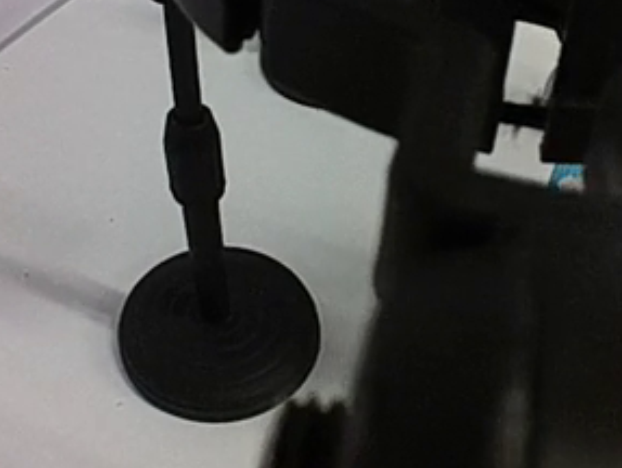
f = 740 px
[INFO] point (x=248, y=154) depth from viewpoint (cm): 50.8
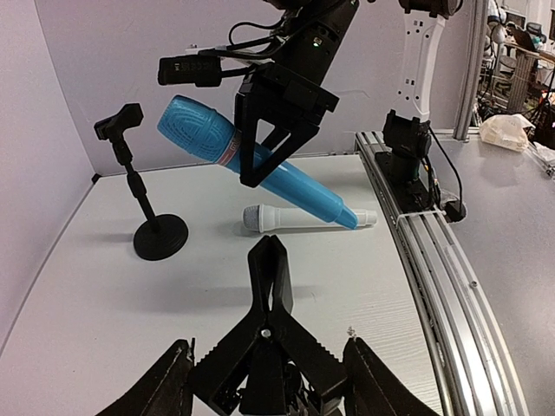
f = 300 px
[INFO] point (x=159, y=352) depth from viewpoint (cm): 36.0
